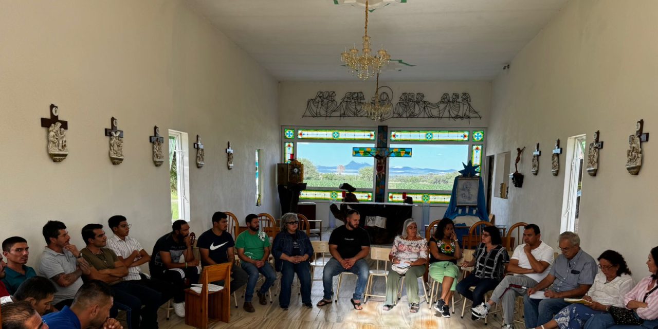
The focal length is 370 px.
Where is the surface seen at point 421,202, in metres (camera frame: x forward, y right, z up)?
(9.87, 2.45, -1.02)

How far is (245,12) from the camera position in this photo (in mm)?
5305

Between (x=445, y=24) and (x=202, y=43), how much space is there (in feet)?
11.9

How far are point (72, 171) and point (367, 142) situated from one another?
7586 mm

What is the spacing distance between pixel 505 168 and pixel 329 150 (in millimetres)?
4390

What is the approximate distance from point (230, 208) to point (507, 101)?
594 cm

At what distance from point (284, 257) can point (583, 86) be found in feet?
12.8

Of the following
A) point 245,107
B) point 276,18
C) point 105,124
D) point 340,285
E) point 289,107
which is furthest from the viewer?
point 289,107

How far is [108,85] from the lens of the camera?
3531 mm

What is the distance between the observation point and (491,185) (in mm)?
8828

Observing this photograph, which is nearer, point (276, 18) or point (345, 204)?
point (276, 18)

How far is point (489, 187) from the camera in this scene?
29.7ft

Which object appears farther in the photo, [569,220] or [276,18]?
[276,18]

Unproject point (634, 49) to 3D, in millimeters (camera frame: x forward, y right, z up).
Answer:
(3240, 2665, 1002)

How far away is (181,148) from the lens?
520cm

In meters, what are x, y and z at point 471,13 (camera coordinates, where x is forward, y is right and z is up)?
(5.15, 1.97, 2.10)

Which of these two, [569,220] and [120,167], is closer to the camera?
[120,167]

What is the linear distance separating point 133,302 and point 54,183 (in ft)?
3.80

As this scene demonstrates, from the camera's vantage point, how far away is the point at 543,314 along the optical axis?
3.33 meters

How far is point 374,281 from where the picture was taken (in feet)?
16.9

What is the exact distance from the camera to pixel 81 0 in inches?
125

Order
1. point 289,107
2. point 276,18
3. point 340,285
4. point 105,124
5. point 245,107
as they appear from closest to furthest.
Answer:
point 105,124
point 340,285
point 276,18
point 245,107
point 289,107

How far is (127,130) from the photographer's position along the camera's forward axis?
12.6ft
